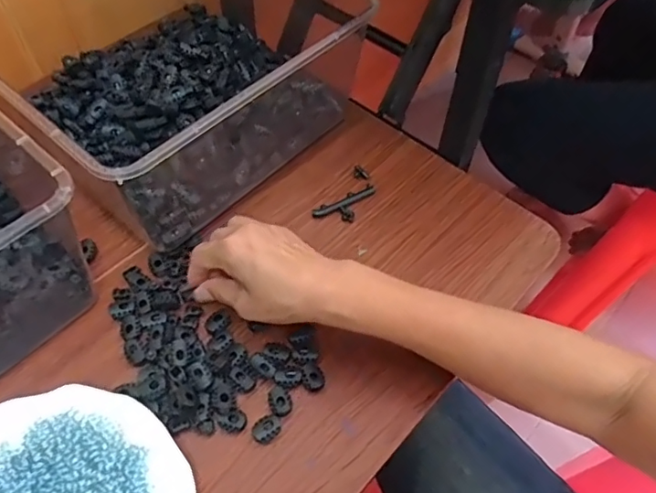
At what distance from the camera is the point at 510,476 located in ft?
1.697

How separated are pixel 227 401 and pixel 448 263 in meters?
0.240

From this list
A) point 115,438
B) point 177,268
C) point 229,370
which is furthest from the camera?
point 177,268

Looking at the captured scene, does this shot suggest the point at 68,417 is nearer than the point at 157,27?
Yes

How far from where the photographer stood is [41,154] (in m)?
0.375

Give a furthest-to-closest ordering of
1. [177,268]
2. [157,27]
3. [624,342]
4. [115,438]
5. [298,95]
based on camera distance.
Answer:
[624,342] > [157,27] > [298,95] > [177,268] > [115,438]

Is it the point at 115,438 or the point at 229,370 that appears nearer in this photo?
the point at 115,438

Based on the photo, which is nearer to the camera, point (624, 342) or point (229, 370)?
point (229, 370)

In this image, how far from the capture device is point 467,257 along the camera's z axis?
1.720 ft

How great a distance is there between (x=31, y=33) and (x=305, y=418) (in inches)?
20.01

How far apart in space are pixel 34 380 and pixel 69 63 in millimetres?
330

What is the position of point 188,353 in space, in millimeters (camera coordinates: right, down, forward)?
(-111, 85, 438)

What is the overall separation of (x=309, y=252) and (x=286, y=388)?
10.8cm

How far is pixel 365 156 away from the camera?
572 mm

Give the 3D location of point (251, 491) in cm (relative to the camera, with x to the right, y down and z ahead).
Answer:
(-5.6, 17.8, 40.1)

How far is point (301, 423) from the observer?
42.0cm

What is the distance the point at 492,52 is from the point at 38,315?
0.426m

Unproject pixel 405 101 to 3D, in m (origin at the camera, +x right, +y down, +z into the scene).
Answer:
(0.087, -0.163, 0.617)

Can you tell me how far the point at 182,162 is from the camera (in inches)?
19.79

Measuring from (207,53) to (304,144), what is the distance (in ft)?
0.428

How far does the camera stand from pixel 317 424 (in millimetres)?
419

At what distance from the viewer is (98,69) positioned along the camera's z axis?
1.873 ft

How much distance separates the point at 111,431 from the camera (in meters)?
0.394
